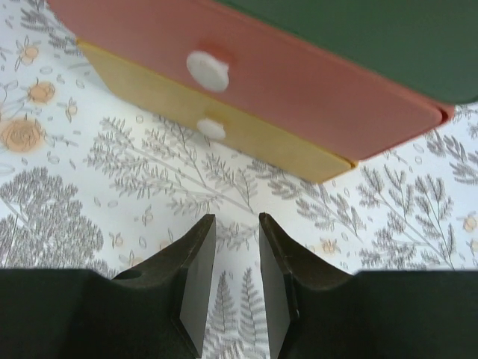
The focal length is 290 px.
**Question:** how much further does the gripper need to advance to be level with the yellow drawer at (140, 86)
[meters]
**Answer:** Estimated 0.094m.

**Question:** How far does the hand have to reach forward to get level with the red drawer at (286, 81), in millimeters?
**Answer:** Around 38mm to go.

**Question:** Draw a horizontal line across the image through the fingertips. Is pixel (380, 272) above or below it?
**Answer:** Pixel (380, 272) appears below the fingertips in the image.

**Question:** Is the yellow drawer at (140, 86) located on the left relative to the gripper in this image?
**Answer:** yes

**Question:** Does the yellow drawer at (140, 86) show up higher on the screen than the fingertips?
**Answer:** Yes.

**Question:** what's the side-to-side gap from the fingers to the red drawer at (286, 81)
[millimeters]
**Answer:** I'd say 22mm to the right.

